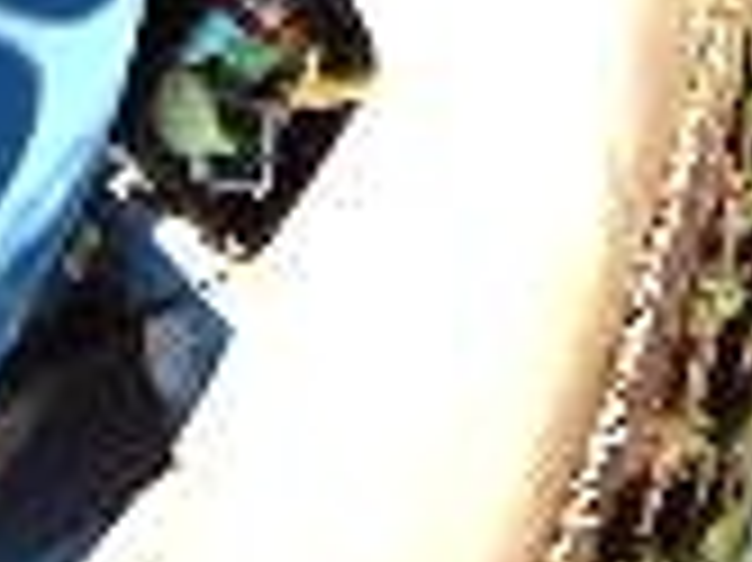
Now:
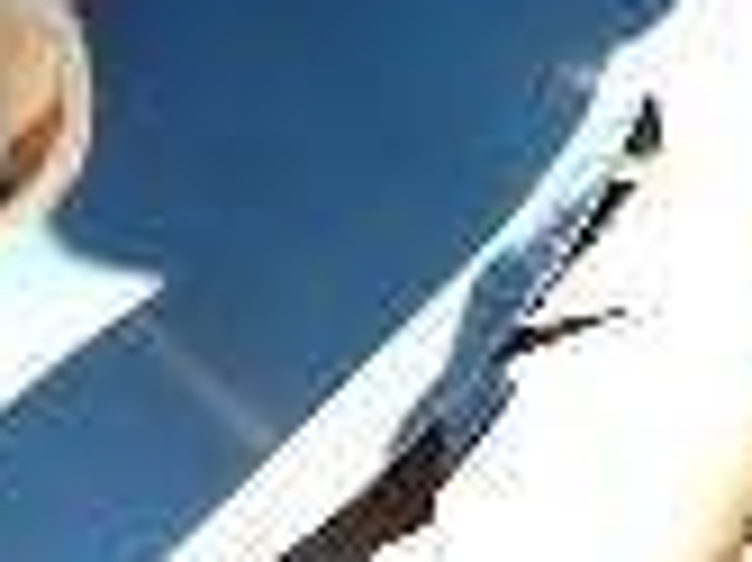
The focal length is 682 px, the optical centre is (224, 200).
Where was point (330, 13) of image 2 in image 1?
out of view
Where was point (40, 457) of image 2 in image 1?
out of view
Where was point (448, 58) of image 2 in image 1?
out of view
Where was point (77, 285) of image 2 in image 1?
out of view
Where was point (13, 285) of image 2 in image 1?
out of view
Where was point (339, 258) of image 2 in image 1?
out of view
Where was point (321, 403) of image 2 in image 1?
out of view
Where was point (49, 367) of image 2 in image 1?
out of view
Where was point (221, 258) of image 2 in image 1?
out of view
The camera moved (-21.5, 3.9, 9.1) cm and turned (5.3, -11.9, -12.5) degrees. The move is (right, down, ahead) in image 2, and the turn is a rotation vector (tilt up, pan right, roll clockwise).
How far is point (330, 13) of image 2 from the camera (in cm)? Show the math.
Match in image 1: out of view, so can't triangulate
Depth ≈ 23.6 cm
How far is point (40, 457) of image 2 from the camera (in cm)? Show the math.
Match in image 1: out of view, so can't triangulate
Depth ≈ 21.2 cm
